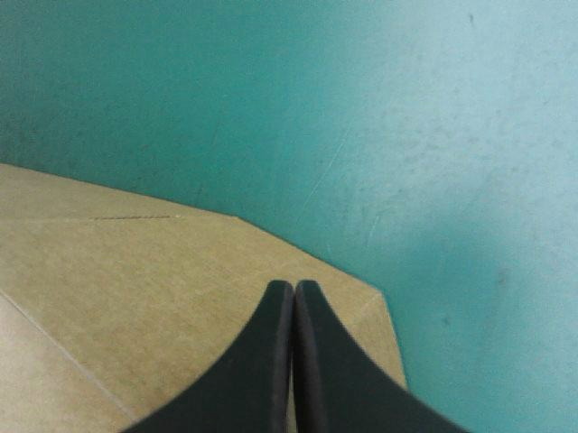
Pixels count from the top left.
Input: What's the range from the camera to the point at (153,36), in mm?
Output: Close to 322 millimetres.
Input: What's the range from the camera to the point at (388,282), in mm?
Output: Close to 258 millimetres.
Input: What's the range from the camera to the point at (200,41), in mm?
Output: Close to 308 millimetres.
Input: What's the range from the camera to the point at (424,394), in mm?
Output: Close to 250 millimetres.
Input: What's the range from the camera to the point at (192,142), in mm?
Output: Close to 309 millimetres.
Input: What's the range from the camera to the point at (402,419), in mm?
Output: Close to 62 millimetres.
